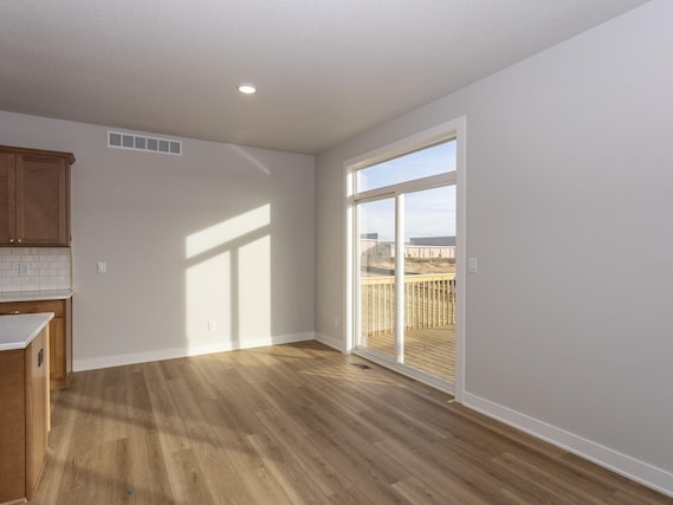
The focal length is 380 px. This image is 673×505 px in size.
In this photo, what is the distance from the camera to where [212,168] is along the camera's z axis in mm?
4955

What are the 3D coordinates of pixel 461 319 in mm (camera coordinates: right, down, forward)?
(1094, 588, 3368)

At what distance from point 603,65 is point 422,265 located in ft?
7.38

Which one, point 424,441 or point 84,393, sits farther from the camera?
point 84,393

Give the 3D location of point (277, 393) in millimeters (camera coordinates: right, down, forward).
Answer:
(-559, 1327, 3619)

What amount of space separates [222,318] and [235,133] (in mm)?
2359

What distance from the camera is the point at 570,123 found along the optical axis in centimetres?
259

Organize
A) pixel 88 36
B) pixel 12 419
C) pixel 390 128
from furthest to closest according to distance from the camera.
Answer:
pixel 390 128 > pixel 88 36 > pixel 12 419

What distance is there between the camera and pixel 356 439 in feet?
9.07

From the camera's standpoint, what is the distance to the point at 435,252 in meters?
3.87

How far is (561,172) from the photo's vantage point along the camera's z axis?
265 centimetres

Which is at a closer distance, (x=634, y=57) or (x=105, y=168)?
(x=634, y=57)

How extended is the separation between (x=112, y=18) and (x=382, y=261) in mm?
3377

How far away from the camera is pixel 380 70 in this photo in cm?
298

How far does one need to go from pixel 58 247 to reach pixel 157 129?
1674mm

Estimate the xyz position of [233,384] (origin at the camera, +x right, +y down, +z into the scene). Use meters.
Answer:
(-1.03, 1.32, 3.82)

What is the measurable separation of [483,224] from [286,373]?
2.55m

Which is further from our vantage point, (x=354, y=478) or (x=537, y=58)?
(x=537, y=58)

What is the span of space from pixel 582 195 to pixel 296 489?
2.54 m

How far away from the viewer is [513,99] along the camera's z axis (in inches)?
116

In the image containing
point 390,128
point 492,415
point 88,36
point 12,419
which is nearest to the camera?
point 12,419

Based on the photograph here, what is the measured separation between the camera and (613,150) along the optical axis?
238 centimetres

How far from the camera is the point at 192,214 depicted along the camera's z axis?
15.8 ft
